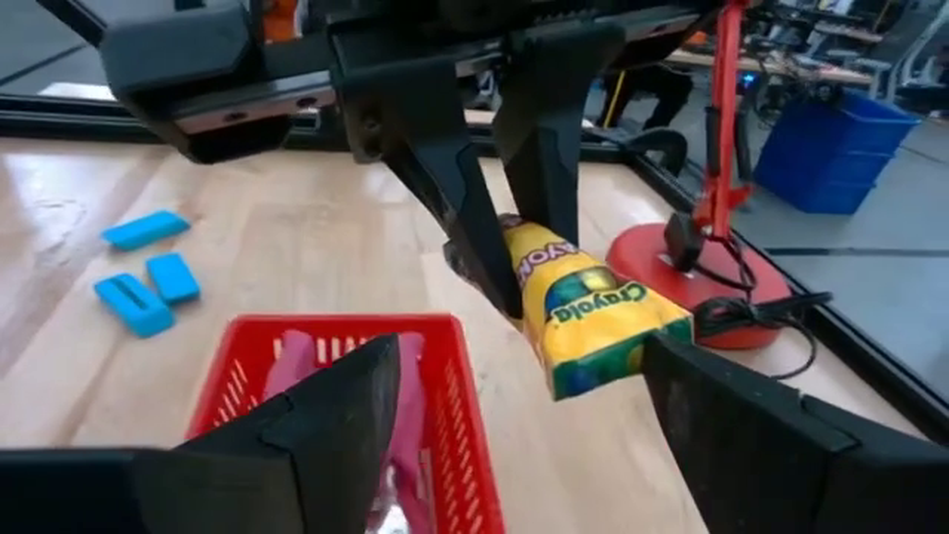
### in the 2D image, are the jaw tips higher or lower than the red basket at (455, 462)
higher

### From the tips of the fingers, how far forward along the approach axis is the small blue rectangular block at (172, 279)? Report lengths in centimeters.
19.8

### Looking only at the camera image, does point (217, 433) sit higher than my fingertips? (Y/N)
N

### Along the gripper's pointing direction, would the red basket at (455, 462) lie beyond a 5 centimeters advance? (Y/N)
Y

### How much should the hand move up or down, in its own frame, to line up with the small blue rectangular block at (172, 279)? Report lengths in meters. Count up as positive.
-0.062

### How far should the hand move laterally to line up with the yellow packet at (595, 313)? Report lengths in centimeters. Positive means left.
-1.5

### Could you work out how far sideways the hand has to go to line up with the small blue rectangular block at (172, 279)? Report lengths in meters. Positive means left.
+0.213

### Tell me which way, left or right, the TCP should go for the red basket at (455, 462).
left

